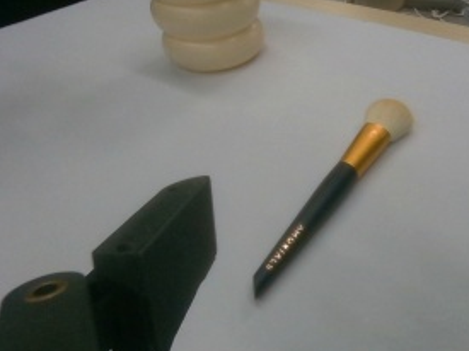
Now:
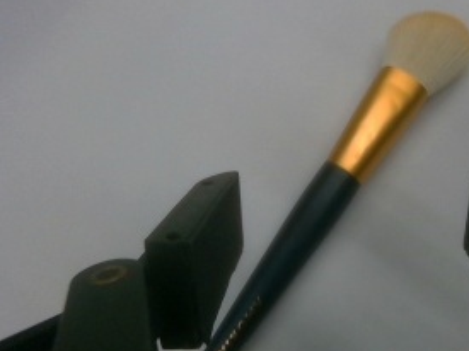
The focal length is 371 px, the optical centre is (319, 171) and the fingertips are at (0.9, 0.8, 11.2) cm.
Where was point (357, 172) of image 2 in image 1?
[357, 169]
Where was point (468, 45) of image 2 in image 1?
[409, 118]
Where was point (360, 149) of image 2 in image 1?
[358, 157]
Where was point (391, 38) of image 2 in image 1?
[368, 110]
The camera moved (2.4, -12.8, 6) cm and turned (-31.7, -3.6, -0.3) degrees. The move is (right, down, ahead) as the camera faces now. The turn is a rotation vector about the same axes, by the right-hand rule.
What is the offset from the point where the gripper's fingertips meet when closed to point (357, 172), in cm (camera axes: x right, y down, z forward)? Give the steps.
Match in image 1: (357, 169)
Lens distortion: small
Corrected for the turn = (357, 169) rotated by (31.7, 3.6, 0.3) degrees = (391, -62)
Shift in y = -62 - 172 = -234 px
Pixels from centre = -62 - 171 = -233 px
Depth = (focal length * move down - pixels from centre * move ahead) / shift = (371 * (-12.8) - (-233) * 6) / (-234) = (-4748.8 - (-1398)) / (-234) = -3350.8 / (-234) = 14.3 cm
Right of the camera = (x - centre x) * depth / focal length = (357 - 319) * 14.3 / 371 = 1.5 cm
Down from the camera = (y - centre y) * depth / focal length = (172 - 171) * 14.3 / 371 = 0.0 cm
From the fingertips = (right, down, depth) - fingertips = (1.5, 0.0, 14.3) - (0.9, 0.8, 11.2) = (0.6, -0.8, 3.1) cm
Between the fingers? no
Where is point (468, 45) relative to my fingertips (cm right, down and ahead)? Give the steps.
Match in image 1: (409, 118)
Lens distortion: small
Corrected for the turn = (409, 118) rotated by (31.7, 3.6, 0.3) degrees = (466, -142)
Shift in y = -142 - 45 = -187 px
Pixels from centre = -142 - 171 = -313 px
Depth = (focal length * move down - pixels from centre * move ahead) / shift = (371 * (-12.8) - (-313) * 6) / (-187) = (-4748.8 - (-1878)) / (-187) = -2870.8 / (-187) = 15.4 cm
Right of the camera = (x - centre x) * depth / focal length = (468 - 319) * 15.4 / 371 = 6.2 cm
Down from the camera = (y - centre y) * depth / focal length = (45 - 171) * 15.4 / 371 = -5.2 cm
From the fingertips = (right, down, depth) - fingertips = (6.2, -5.2, 15.4) - (0.9, 0.8, 11.2) = (5.3, -6.0, 4.2) cm
Between the fingers? no
